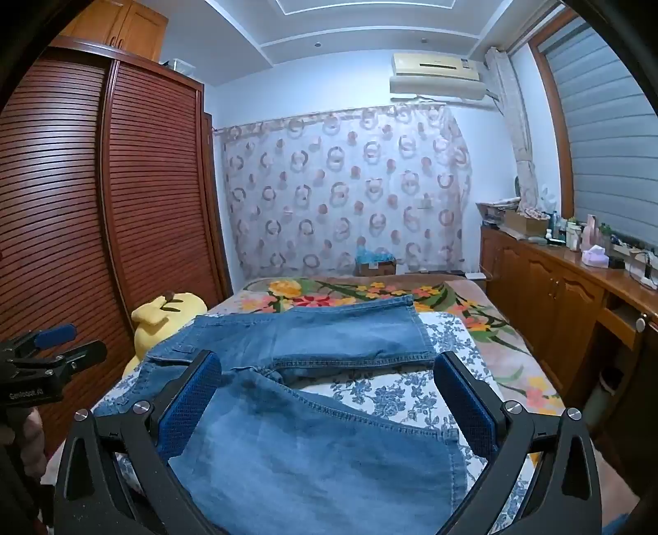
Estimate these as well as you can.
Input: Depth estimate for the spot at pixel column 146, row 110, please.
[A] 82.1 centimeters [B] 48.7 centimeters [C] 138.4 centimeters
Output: A
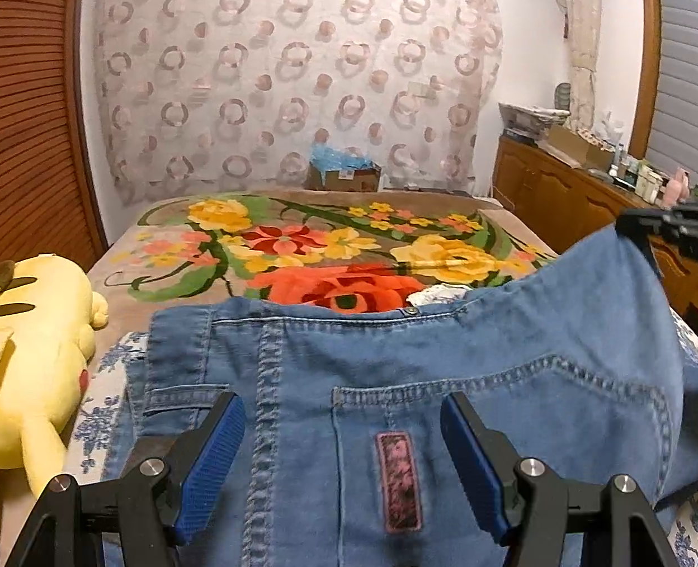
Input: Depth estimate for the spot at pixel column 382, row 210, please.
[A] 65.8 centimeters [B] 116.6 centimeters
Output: B
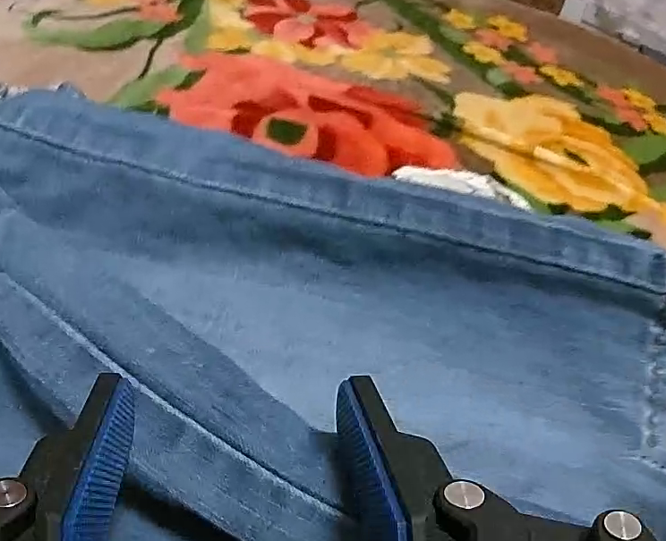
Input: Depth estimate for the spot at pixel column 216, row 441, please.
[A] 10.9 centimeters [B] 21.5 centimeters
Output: A
